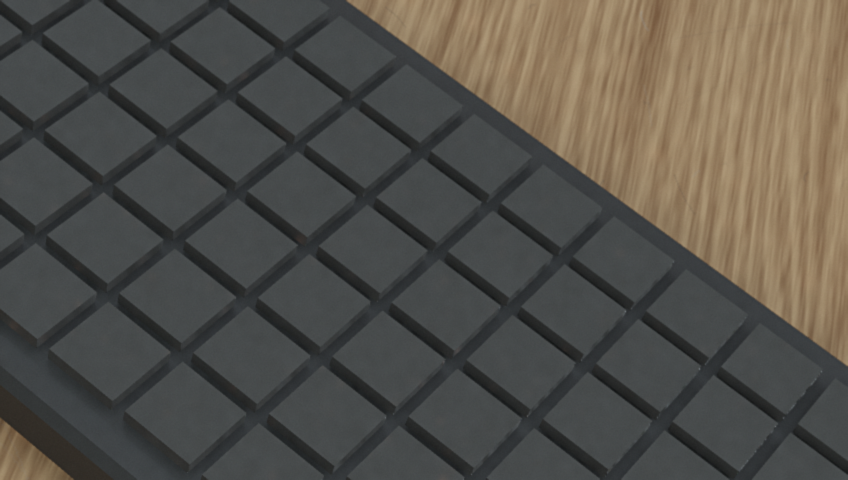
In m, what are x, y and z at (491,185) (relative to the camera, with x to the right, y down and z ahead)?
(0.014, -0.011, 0.428)

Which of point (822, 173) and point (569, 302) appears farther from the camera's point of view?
point (822, 173)

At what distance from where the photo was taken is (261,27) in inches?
17.39

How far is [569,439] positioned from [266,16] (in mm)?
119

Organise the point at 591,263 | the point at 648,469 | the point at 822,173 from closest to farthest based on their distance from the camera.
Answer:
the point at 648,469
the point at 591,263
the point at 822,173

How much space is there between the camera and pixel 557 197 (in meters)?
0.430

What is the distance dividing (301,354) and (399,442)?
26mm

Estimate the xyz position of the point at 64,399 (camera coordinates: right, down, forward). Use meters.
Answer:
(-0.066, 0.029, 0.374)

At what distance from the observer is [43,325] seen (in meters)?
0.380

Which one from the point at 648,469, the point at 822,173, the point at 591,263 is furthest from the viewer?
the point at 822,173

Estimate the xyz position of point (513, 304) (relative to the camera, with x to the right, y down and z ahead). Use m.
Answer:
(0.018, 0.013, 0.413)

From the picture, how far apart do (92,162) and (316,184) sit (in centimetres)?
4.6

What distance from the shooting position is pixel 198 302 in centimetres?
39.1

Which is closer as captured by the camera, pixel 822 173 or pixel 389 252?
pixel 389 252

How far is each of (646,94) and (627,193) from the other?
3.3cm

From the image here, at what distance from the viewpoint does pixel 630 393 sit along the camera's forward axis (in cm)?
40.3

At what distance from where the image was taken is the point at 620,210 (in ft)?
1.430

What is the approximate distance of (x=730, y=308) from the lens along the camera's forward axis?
1.383 feet

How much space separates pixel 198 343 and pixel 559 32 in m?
0.142

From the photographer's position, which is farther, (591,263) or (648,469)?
(591,263)

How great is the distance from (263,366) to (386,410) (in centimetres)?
2.5

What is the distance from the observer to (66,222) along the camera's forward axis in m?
0.396

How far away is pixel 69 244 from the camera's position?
1.288ft
